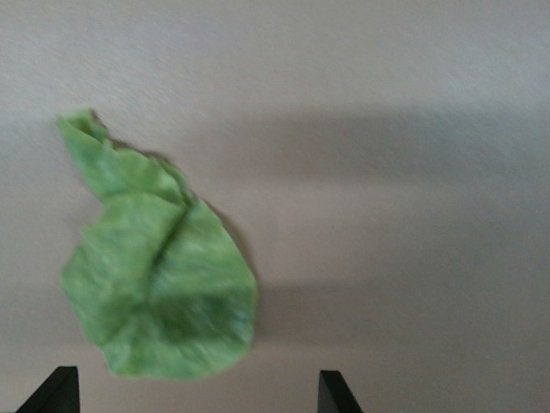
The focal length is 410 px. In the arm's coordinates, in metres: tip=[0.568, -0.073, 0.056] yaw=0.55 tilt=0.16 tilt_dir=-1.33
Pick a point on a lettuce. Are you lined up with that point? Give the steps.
Lettuce: at (161, 284)
Where the gripper would land: (210, 326)
Error right in the image ≈ -0.025 m
Error up in the image ≈ 0.025 m
Image right, in the arm's axes = (cos(yaw), sin(yaw)) = (cos(0.55), sin(0.55)) = (0.853, 0.523)
Image up, in the arm's axes = (-sin(yaw), cos(yaw)) = (-0.523, 0.853)
Move = error right * image right + error up * image up = -0.025 * (0.853, 0.523) + 0.025 * (-0.523, 0.853) = (-0.034, 0.008) m
Goal = tip + move = (0.568, -0.073) + (-0.034, 0.008) = (0.534, -0.065) m
Length of the move = sqrt((-0.034)^2 + 0.008^2) = 0.035 m
Lined up (within 0.02 m)? 0.035 >= 0.02, so no
